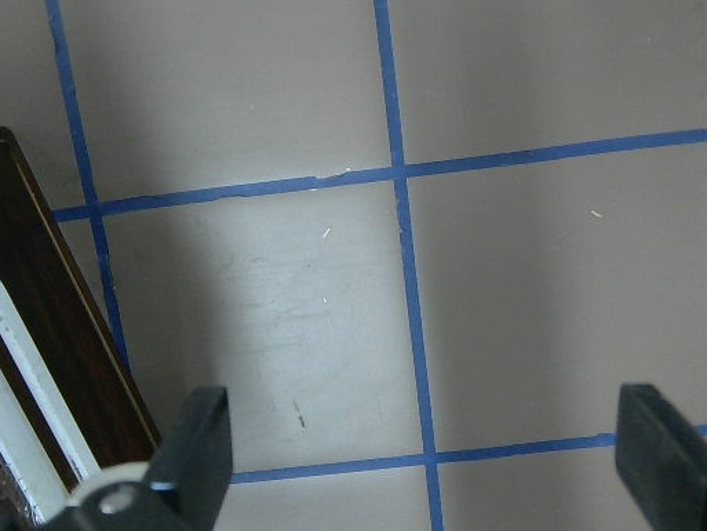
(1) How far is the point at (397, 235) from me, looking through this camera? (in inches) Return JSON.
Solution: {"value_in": 19.3}
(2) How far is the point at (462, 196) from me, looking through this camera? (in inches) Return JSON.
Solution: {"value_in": 19.0}
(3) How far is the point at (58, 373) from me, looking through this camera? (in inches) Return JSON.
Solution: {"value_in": 17.5}
